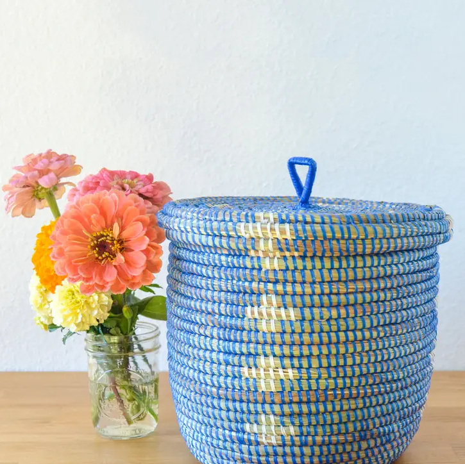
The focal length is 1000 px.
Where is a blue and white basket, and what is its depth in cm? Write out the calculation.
Position in the image: (301, 324)
Opposite edges: (211, 463), (378, 204)
Size in the image = √((378 − 211)² + (463 − 204)²) = 308 px
Actual size ≈ 27.5 cm
Distance = focal length × actual size ÷ size in the image = 1000 × 27.5 ÷ 308 = 89.3 cm
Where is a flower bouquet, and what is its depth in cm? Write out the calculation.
Position in the image: (101, 278)
Opposite edges: (67, 155), (139, 434)
Size in the image = √((139 − 67)² + (434 − 155)²) = 288 px
Actual size ≈ 29.3 cm
Distance = focal length × actual size ÷ size in the image = 1000 × 29.3 ÷ 288 = 101.7 cm
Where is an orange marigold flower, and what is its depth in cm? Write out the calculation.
Position in the image: (45, 259)
Opposite edges: (43, 226), (49, 291)
Size in the image = √((49 − 43)² + (291 − 226)²) = 65 px
Actual size ≈ 6.5 cm
Distance = focal length × actual size ÷ size in the image = 1000 × 6.5 ÷ 65 = 100.0 cm
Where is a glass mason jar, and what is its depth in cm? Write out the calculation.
Position in the image: (124, 382)
Opposite edges: (122, 438), (139, 322)
Size in the image = √((139 − 122)² + (438 − 322)²) = 117 px
Actual size ≈ 12.4 cm
Distance = focal length × actual size ÷ size in the image = 1000 × 12.4 ÷ 117 = 106.0 cm
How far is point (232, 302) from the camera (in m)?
0.888
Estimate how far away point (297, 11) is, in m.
1.224
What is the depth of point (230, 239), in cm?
87.2
